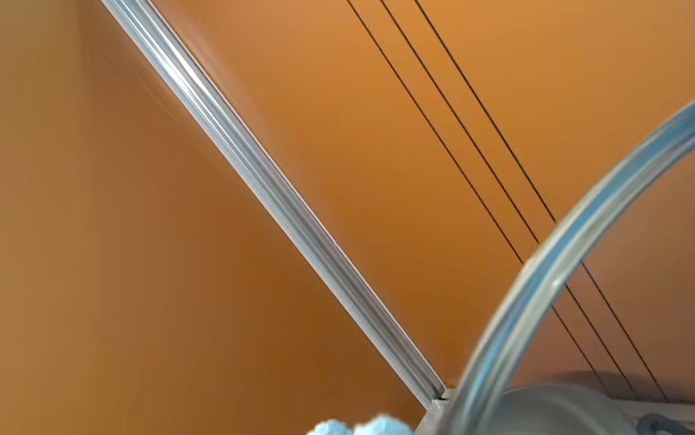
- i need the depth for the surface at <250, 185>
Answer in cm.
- 85.5 cm or so.
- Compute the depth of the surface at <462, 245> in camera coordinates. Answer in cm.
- It's about 68.7 cm away.
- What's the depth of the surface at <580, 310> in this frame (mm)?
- About 627 mm from the camera.
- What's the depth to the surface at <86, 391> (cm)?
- About 66.9 cm.
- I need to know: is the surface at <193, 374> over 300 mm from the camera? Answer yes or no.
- yes
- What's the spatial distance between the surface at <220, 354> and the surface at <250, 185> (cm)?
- Around 26.0 cm.
